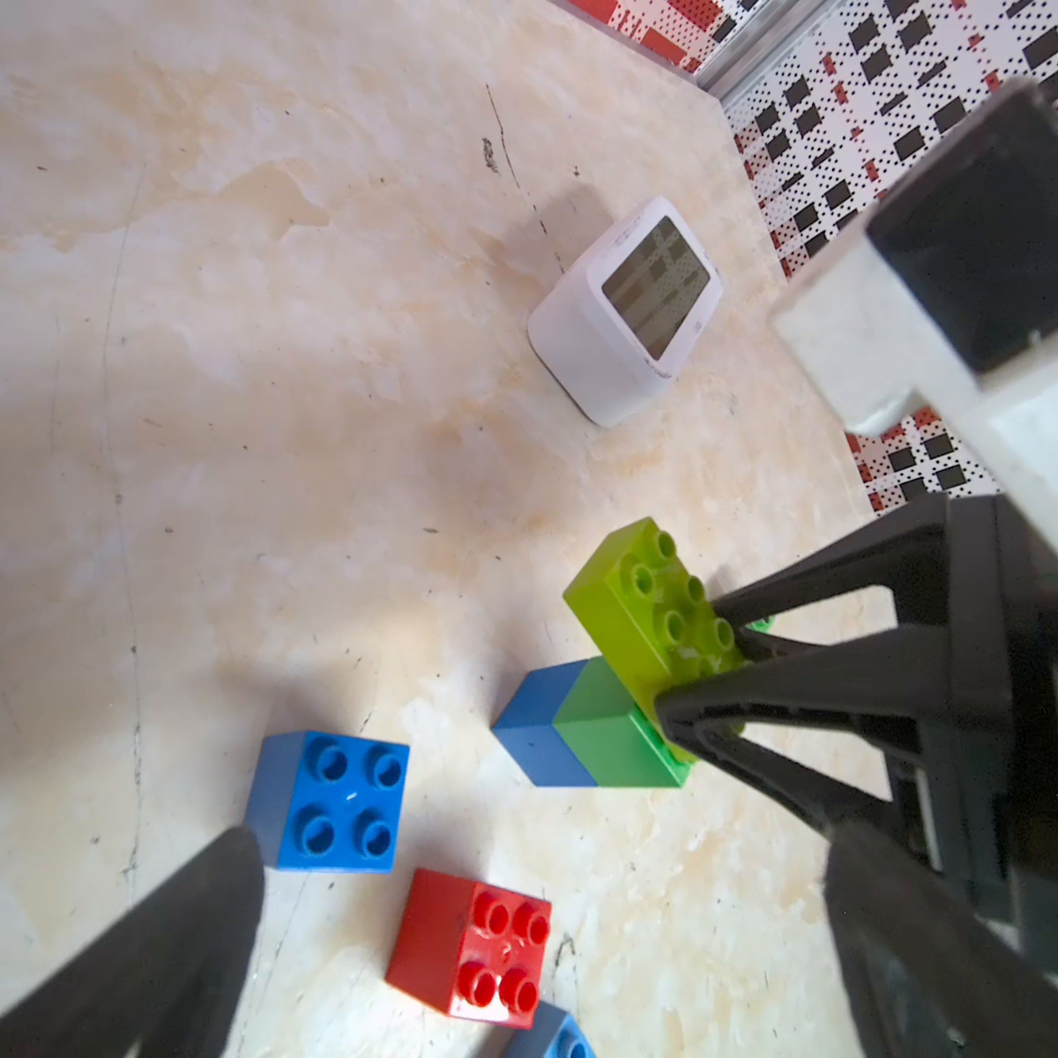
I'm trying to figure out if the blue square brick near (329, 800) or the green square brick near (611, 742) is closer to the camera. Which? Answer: blue square brick
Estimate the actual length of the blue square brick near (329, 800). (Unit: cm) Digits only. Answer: 4.4
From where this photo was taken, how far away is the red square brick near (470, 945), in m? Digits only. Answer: 0.173
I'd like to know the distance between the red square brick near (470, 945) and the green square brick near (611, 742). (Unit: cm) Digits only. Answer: 6.9
